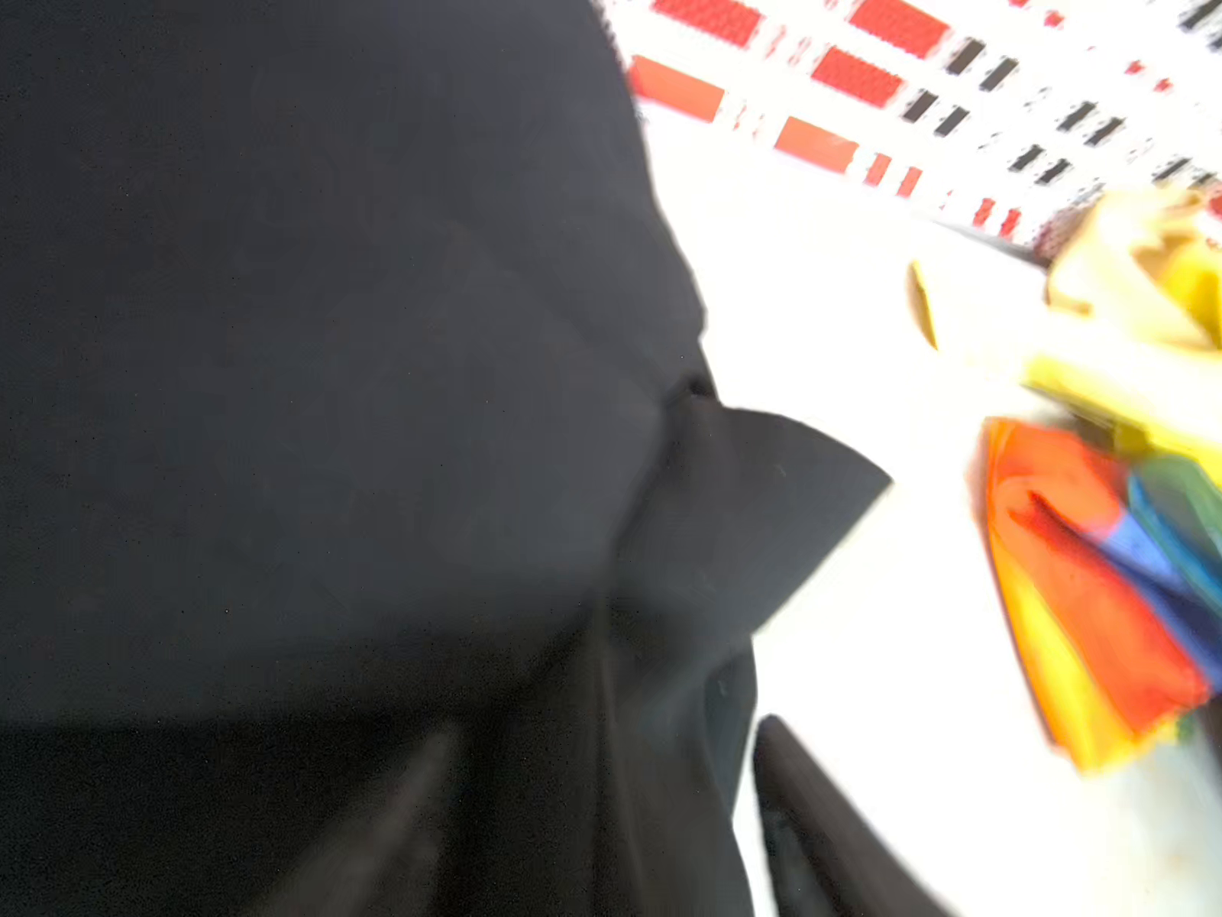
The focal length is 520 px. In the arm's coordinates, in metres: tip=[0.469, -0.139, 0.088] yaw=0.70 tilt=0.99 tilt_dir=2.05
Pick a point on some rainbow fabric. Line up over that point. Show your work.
Rainbow fabric: at (1161, 565)
Going straight down, the gripper lands at: (519, 749)
Offset right in the image ~ 0.289 m
Offset up in the image ~ 0.069 m
Image right, in the arm's axes = (cos(yaw), sin(yaw)) = (cos(0.70), sin(0.70)) = (0.765, 0.644)
Image up, in the arm's axes = (-sin(yaw), cos(yaw)) = (-0.644, 0.765)
Move = offset right * image right + offset up * image up = 0.289 * (0.765, 0.644) + 0.069 * (-0.644, 0.765) = (0.177, 0.239) m
Goal = tip + move = (0.469, -0.139) + (0.177, 0.239) = (0.646, 0.100) m
Length of the move = sqrt(0.177**2 + 0.239**2) = 0.297 m
Lined up already (within 0.02 m)? 0.297 >= 0.02, so no
